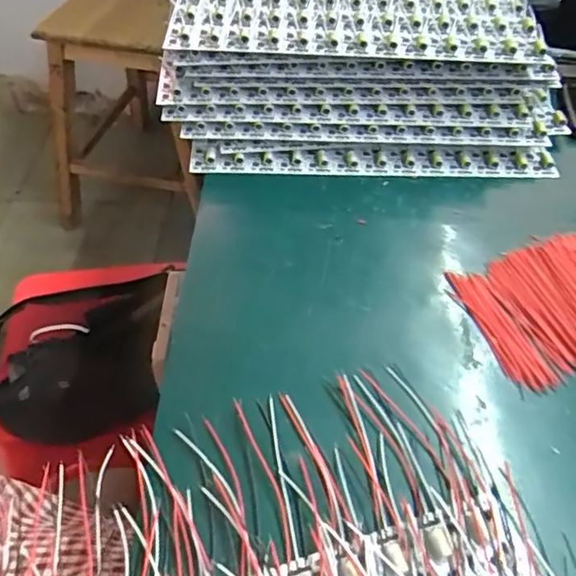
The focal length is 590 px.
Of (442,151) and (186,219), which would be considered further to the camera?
(186,219)

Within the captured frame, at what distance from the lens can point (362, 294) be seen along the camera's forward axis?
0.387m

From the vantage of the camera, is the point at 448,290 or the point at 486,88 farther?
the point at 486,88

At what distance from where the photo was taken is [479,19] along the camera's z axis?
1.547 feet

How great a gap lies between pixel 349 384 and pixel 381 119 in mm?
228

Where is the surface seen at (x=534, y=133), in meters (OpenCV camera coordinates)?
(0.196, -0.124, 0.472)

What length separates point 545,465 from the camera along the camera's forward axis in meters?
0.322

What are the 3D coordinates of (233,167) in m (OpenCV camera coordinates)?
(-0.043, -0.095, 0.457)

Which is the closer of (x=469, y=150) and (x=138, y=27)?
(x=469, y=150)

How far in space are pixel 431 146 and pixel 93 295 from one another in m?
0.438

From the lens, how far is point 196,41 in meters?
0.436

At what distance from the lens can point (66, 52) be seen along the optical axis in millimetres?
1036

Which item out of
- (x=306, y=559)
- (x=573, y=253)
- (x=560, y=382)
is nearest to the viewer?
(x=306, y=559)

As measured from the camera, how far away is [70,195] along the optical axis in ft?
4.311

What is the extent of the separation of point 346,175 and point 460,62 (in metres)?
0.122

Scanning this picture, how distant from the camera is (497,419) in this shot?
338mm

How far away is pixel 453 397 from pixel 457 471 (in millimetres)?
43

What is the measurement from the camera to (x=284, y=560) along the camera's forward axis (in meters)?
0.285

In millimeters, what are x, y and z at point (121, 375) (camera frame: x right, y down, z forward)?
(-187, 96, 663)

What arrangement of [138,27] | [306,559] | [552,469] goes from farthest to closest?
[138,27] > [552,469] > [306,559]

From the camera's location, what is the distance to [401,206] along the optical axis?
44.8 cm

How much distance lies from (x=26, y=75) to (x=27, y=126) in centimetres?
15.4

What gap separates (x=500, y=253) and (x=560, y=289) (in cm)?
4.9
